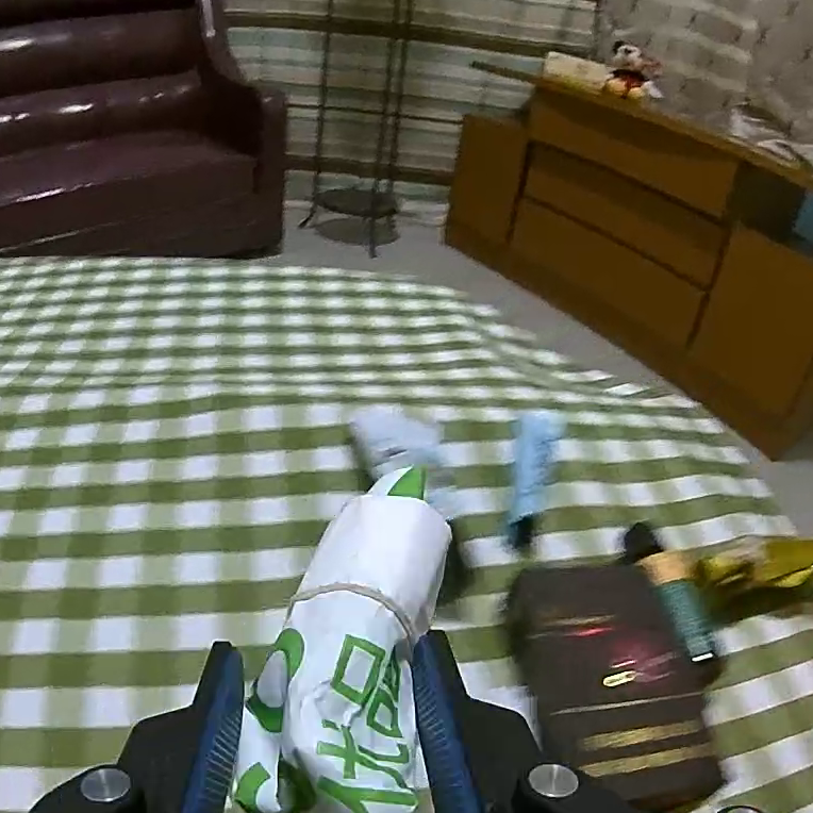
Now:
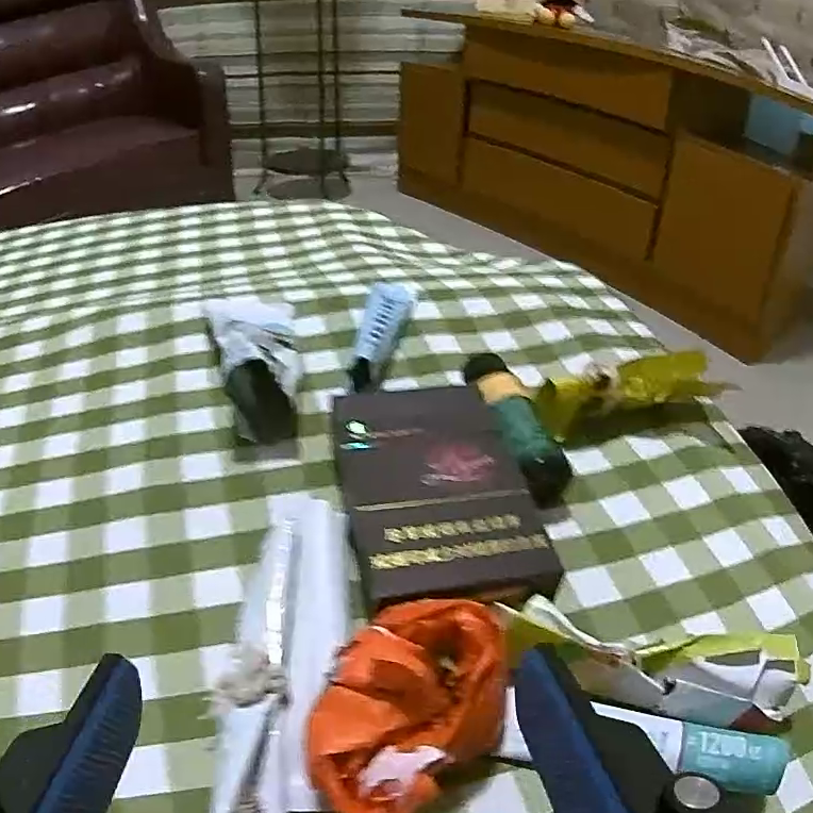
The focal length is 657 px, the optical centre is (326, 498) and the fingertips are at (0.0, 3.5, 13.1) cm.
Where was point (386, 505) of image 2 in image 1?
[583, 708]
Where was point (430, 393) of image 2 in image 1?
[602, 569]
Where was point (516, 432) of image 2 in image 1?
[683, 623]
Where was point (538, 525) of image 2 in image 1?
[705, 726]
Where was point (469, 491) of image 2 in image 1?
[653, 693]
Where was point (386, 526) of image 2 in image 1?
[583, 731]
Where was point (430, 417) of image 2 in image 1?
[610, 602]
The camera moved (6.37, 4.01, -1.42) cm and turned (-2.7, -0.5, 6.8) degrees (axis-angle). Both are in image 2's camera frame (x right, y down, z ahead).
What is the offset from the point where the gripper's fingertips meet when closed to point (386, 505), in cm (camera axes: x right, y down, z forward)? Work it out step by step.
In image 1: (583, 708)
Lens distortion: too large to triangulate
Depth by eye ≈ 18.5 cm
Right of the camera = (x - centre x) · depth / focal length = (386 - 326) · 18.5 / 657 = 1.7 cm
Down from the camera = (y - centre y) · depth / focal length = (505 - 498) · 18.5 / 657 = 0.2 cm
From the fingertips = (right, down, depth) - fingertips = (1.7, 0.2, 18.5) - (0.0, 3.5, 13.1) = (1.7, -3.3, 5.4) cm
Would closing now pinch that exact spot? no
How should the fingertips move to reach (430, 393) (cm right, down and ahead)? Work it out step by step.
In image 1: (602, 569)
Lens distortion: too large to triangulate
Depth by eye ≈ 22.1 cm
Right of the camera = (x - centre x) · depth / focal length = (430 - 326) · 22.1 / 657 = 3.5 cm
Down from the camera = (y - centre y) · depth / focal length = (393 - 498) · 22.1 / 657 = -3.5 cm
From the fingertips = (right, down, depth) - fingertips = (3.5, -3.5, 22.1) - (0.0, 3.5, 13.1) = (3.5, -7.0, 9.0) cm
Would closing now pinch that exact spot? no
